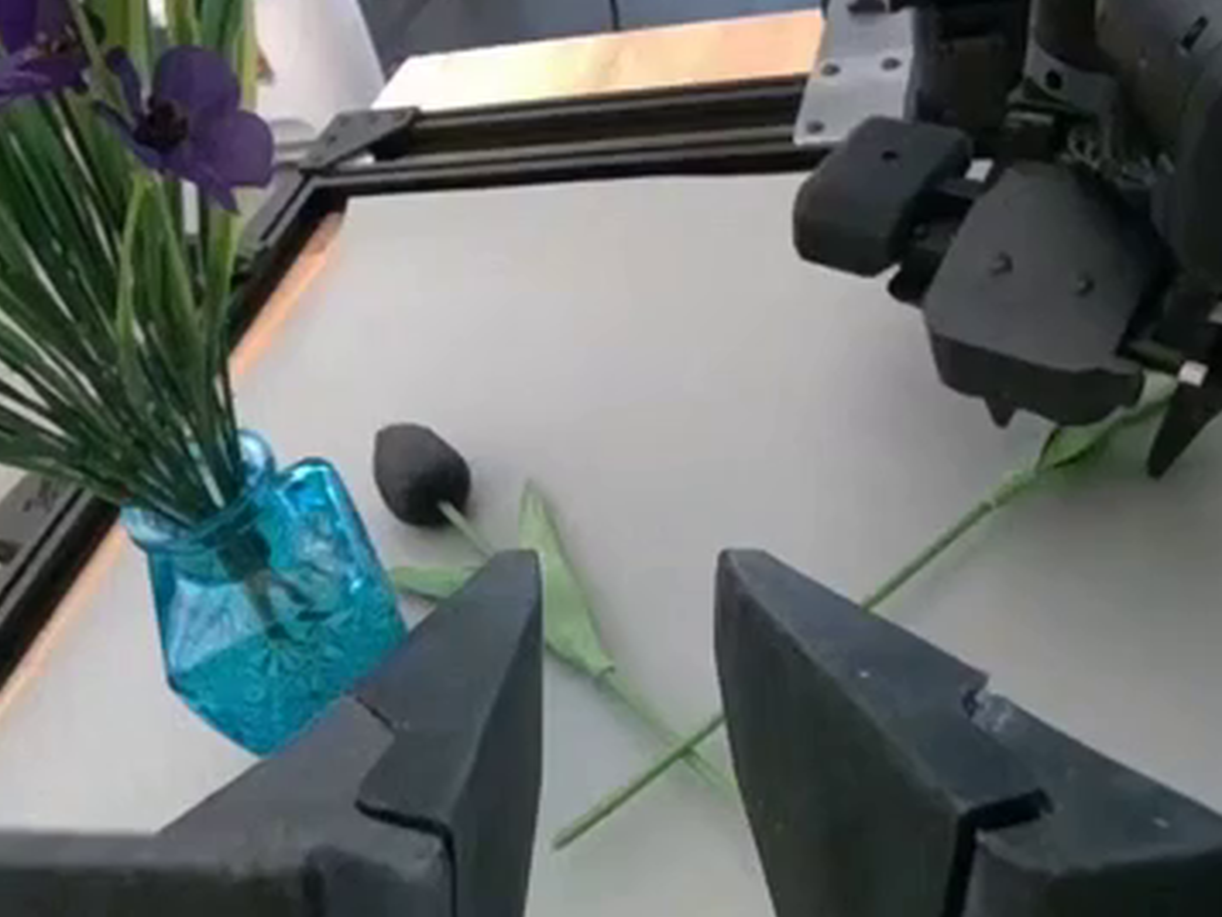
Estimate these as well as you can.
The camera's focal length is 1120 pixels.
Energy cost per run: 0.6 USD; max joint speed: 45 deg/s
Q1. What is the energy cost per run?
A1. The energy cost per run is 0.6 USD.

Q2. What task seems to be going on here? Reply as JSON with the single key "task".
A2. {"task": "arranging artificial flowers in a vase"}

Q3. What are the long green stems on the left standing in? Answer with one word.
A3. Vase

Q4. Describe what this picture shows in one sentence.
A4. Dark gripper jaws point toward a pale tabletop where artificial flowers lie beside a blue glass vase holding purple flowers, with another robot arm at the upper right.

